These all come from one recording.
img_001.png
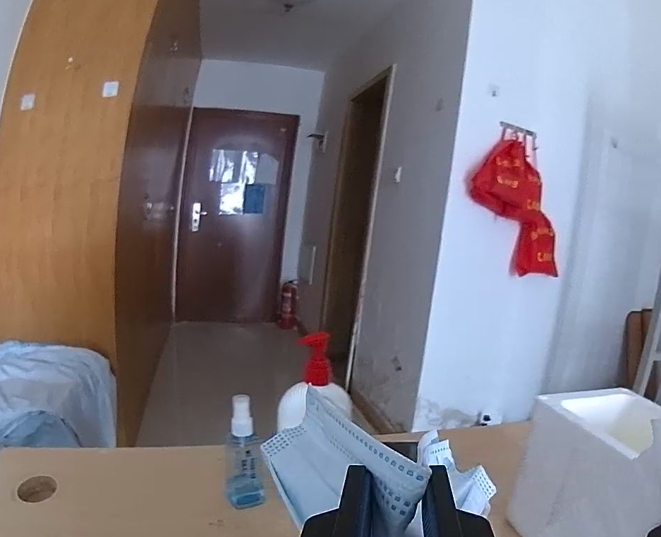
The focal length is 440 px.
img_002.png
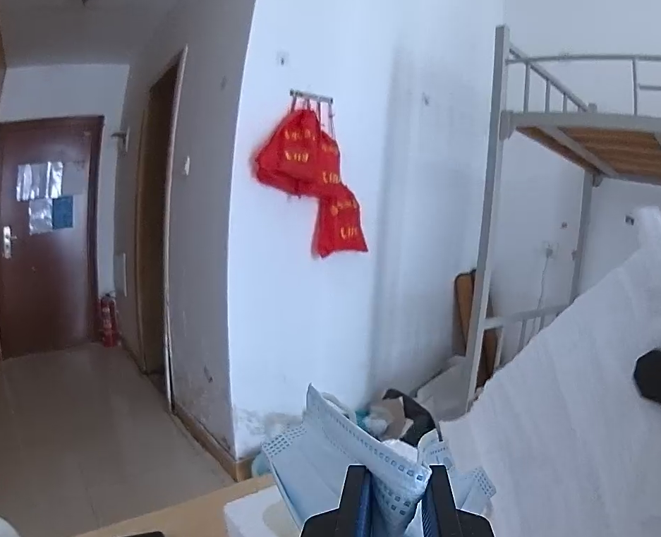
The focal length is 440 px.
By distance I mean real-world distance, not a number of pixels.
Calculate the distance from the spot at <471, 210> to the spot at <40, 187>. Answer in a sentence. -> I'd say 344 cm.
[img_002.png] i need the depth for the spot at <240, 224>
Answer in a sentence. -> The depth is 159 cm.
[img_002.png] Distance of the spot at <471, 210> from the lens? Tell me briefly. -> Approximately 240 cm.
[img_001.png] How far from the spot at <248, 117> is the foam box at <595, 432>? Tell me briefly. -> About 412 cm.
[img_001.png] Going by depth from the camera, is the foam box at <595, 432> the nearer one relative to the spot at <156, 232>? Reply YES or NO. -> YES
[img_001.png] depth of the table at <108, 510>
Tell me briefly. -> 39 cm or so.
